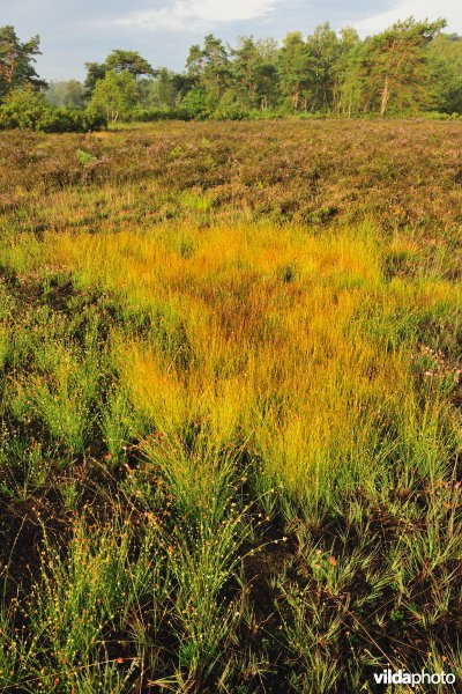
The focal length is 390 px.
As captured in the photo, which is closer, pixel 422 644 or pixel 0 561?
pixel 422 644

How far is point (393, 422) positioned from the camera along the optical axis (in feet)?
9.17

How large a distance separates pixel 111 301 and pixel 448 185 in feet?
32.7

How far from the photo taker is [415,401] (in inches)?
120

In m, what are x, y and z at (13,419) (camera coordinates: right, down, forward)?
(-1.78, 0.59, 3.21)

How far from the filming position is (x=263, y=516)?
93.4 inches

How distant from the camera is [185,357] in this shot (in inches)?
150

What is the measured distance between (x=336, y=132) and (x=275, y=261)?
19.7m

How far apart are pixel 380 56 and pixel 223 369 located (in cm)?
6338

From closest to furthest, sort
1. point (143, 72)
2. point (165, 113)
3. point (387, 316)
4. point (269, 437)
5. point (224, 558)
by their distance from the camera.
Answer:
point (224, 558) < point (269, 437) < point (387, 316) < point (165, 113) < point (143, 72)

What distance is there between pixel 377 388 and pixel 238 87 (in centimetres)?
7539

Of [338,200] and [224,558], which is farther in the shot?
[338,200]

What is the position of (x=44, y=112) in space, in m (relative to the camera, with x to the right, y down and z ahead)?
(-12.00, -15.05, 25.28)

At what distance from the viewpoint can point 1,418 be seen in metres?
3.21

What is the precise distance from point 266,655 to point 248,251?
19.4ft

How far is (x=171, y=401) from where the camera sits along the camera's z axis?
2.92 meters

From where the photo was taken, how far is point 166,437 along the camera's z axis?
253cm

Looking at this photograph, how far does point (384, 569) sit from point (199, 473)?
1.10 metres

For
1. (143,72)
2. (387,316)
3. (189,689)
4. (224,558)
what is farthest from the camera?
(143,72)

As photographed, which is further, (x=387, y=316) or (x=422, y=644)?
(x=387, y=316)

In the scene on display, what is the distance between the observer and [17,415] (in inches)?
126

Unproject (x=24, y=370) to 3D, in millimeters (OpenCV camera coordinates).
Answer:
(-2016, 232, 3842)

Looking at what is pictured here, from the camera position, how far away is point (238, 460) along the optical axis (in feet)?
8.38
